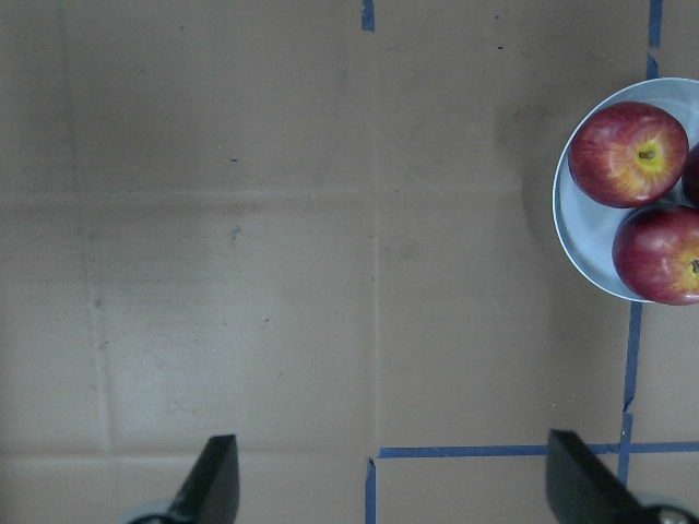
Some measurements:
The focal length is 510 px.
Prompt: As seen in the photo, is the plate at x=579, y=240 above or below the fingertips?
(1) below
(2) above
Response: (2)

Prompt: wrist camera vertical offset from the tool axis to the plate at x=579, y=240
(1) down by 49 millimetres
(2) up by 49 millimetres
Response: (2)

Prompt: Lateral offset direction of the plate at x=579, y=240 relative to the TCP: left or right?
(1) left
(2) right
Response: (2)

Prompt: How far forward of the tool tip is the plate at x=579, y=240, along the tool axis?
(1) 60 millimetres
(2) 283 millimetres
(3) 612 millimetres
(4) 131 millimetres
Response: (2)

